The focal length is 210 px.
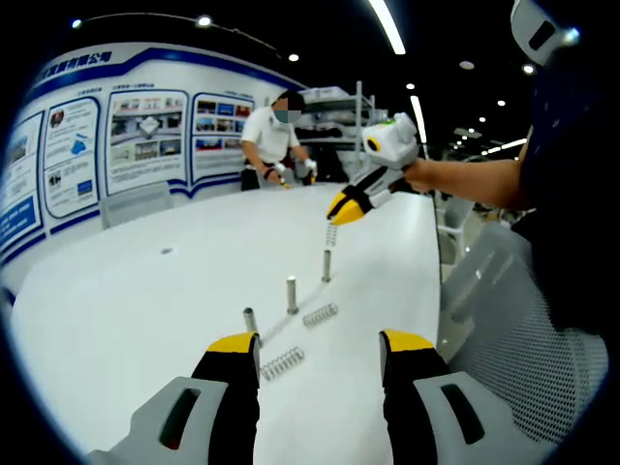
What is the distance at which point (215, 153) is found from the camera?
7.120 ft

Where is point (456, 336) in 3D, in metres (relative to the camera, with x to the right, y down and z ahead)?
(0.192, 0.134, 0.207)

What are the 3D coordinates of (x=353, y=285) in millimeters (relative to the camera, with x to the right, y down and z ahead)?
(67, 84, 354)

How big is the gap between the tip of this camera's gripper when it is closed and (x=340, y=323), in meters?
0.165

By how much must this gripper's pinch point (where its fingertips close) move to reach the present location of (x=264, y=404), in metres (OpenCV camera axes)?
(-0.053, 0.104, 0.032)

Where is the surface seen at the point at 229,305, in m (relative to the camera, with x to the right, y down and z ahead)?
(-0.133, 0.104, 0.285)

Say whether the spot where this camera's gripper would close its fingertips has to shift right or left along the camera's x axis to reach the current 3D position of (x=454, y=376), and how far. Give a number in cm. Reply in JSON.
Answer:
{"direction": "right", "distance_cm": 4.9}

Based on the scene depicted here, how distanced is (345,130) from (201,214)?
7.429ft

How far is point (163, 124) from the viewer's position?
1.445m

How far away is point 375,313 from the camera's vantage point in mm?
283

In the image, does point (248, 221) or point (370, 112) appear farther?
point (370, 112)

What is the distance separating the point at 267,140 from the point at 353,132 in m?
1.498

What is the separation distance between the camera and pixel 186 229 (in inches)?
23.48

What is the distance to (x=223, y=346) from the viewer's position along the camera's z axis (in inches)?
3.24

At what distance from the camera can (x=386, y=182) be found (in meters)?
0.284

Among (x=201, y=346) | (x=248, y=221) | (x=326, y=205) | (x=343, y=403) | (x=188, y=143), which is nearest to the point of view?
(x=343, y=403)

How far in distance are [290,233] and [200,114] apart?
7.354 feet

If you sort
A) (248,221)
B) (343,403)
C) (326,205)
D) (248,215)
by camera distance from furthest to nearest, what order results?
(326,205) → (248,215) → (248,221) → (343,403)

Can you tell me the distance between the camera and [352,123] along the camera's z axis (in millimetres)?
2754

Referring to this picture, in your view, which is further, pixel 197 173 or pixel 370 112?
pixel 370 112

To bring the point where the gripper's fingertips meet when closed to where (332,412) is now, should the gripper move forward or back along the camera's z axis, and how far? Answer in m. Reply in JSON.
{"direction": "forward", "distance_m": 0.028}

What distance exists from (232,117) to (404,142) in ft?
8.828

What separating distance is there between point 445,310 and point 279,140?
154.8 cm

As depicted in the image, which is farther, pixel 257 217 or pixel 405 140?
pixel 257 217

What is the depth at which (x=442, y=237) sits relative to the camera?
1.070 meters

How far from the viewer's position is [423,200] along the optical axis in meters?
1.313

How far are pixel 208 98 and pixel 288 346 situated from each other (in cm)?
267.9
